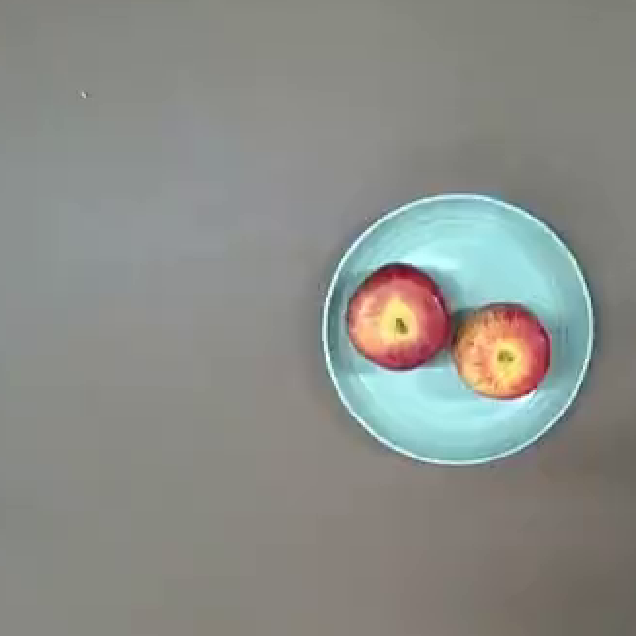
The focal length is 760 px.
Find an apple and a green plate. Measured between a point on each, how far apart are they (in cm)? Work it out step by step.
Apple: pixel (397, 313), depth: about 51.0 cm
Green plate: pixel (482, 246), depth: about 56.4 cm
Offset across the image: about 8.5 cm
Depth offset = 56.4 - 51.0 = 5.4 cm
Distance = sqrt(offset across the image^2 + depth offset^2) = sqrt(8.5^2 + 5.4^2) = 10.1 cm
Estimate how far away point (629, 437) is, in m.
0.598
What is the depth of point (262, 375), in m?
0.599
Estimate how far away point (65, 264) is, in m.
0.586
